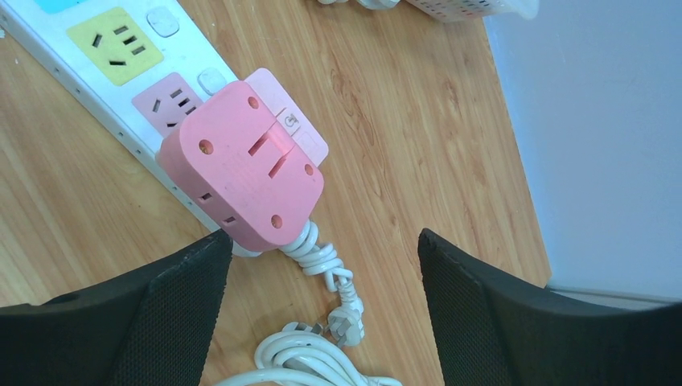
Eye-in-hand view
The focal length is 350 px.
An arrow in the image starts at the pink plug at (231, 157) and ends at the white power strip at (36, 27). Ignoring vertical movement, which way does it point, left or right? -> Left.
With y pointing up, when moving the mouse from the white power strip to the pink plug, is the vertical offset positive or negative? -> Negative.
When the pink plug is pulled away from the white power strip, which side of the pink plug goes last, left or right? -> Left.
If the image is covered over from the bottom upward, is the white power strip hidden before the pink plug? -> No.
